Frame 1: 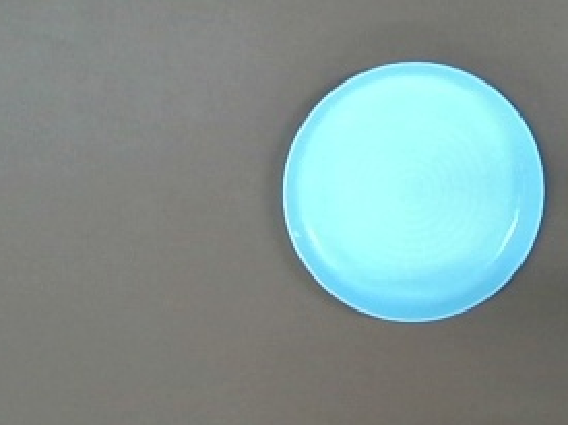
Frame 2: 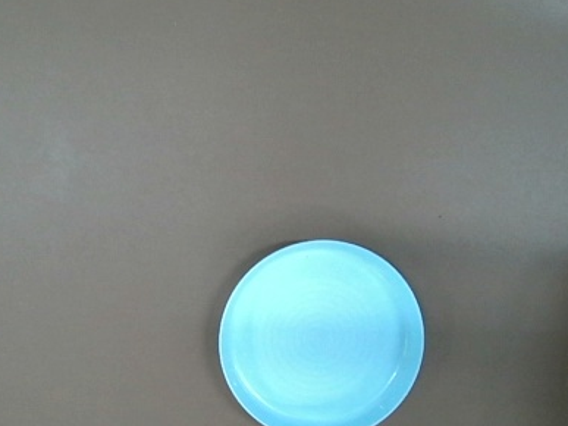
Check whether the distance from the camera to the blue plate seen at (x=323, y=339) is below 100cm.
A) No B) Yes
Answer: B
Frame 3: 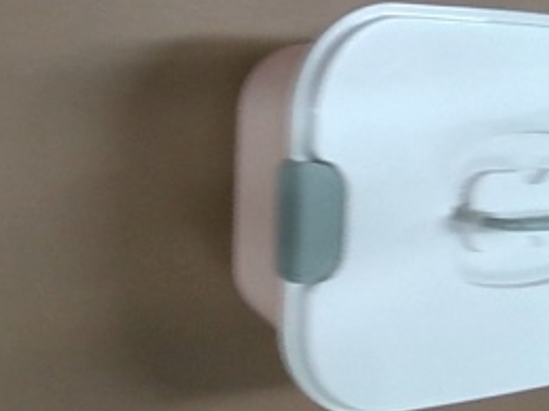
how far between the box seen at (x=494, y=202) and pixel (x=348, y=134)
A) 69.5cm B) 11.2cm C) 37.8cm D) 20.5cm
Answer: B
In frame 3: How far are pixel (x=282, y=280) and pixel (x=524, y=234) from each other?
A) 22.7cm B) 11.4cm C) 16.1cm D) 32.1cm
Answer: C
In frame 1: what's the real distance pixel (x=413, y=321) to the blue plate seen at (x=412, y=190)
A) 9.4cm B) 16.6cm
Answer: A
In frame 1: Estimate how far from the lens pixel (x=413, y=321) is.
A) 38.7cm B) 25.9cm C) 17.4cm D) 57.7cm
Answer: D
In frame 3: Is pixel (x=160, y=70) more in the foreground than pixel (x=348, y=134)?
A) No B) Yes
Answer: A
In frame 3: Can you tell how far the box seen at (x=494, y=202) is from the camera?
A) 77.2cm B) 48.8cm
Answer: B
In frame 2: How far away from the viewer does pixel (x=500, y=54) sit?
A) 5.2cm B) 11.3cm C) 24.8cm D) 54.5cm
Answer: D
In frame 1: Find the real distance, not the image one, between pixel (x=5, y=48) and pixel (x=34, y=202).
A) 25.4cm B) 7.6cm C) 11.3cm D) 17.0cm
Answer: C
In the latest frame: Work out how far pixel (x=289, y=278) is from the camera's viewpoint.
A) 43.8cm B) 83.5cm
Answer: A
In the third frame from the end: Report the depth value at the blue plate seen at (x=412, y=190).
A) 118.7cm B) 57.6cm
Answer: B
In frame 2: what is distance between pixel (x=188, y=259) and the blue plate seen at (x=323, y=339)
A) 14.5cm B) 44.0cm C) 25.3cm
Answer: A
